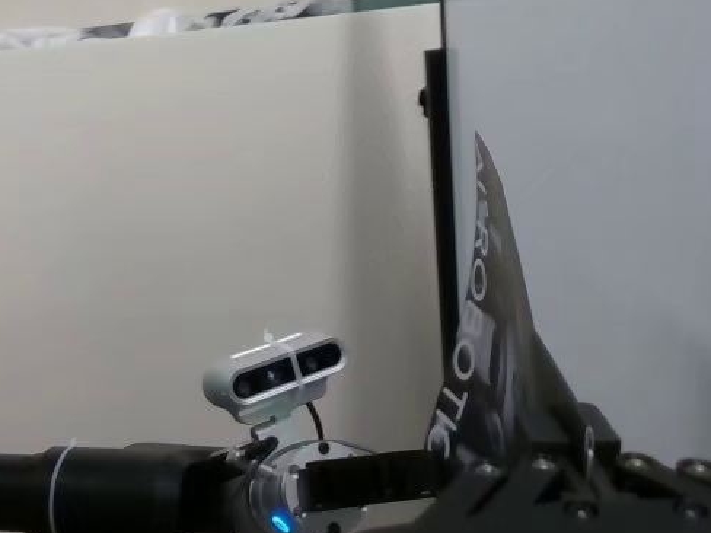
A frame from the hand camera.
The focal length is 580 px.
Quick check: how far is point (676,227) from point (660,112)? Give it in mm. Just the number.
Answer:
63
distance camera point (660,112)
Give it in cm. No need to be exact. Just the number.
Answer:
32
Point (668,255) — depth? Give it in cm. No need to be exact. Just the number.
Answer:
33
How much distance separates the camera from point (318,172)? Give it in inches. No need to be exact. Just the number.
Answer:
30
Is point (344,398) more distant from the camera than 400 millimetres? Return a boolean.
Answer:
true
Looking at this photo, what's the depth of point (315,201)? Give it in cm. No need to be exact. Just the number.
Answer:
77
